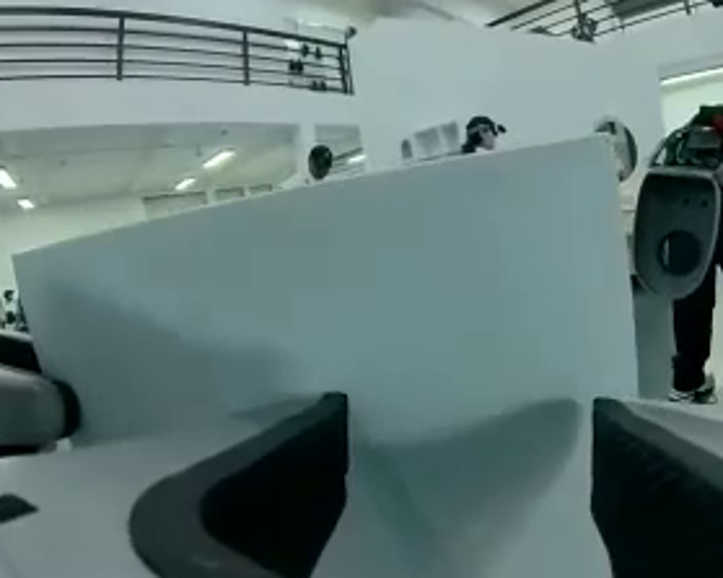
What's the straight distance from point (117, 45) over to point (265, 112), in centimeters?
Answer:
194 centimeters
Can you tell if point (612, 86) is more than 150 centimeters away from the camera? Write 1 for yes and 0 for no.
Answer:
1
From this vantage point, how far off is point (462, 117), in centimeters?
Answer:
396 centimeters
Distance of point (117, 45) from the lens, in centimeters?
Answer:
367 centimeters
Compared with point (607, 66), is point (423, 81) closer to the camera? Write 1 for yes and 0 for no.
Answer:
0
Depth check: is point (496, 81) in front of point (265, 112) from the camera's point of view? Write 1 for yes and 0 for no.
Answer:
1
